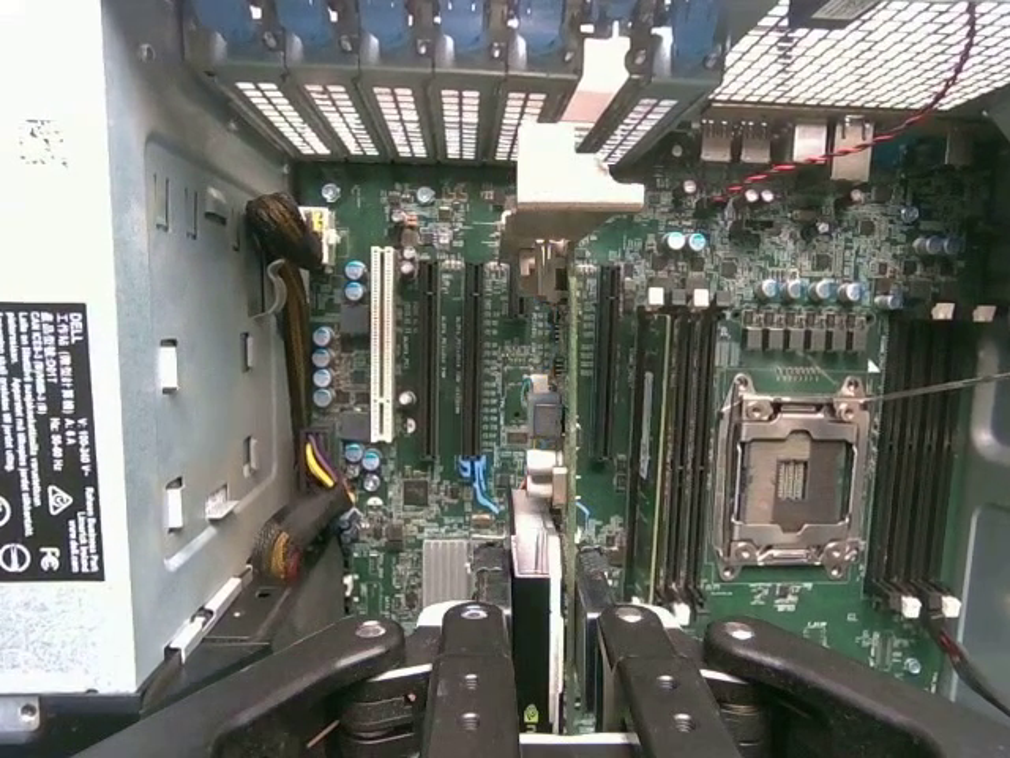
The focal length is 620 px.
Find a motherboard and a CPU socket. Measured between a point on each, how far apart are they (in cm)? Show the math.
Motherboard: at (742, 322), depth ~ 29.3 cm
CPU socket: at (791, 488), depth ~ 30.2 cm
Difference across the image ~ 8.5 cm
Depth difference = 30.2 - 29.3 = 0.9 cm
Total distance = sqrt(difference across the image**2 + depth difference**2) = sqrt(8.5**2 + 0.9**2) = 8.5 cm
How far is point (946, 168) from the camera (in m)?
0.280
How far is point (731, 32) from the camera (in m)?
0.178
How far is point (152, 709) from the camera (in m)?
0.149
